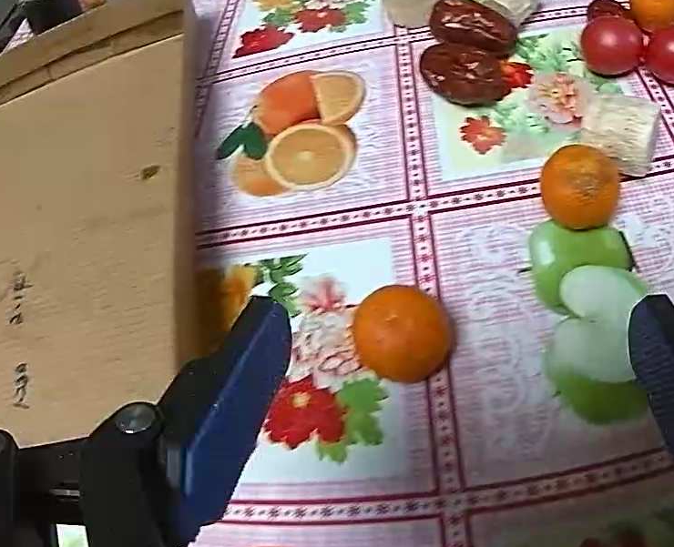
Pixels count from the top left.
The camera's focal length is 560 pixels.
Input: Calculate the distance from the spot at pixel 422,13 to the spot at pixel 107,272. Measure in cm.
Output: 22.0 centimetres or so.
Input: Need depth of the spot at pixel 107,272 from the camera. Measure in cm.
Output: It's roughly 25.6 centimetres from the lens.
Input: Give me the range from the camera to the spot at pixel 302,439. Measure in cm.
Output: I'd say 19.6 centimetres.
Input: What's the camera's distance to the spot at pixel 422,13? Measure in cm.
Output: Depth: 29.0 centimetres.
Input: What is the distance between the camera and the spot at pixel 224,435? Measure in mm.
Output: Somewhere near 89 millimetres.
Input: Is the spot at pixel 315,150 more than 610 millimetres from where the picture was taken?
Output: No.
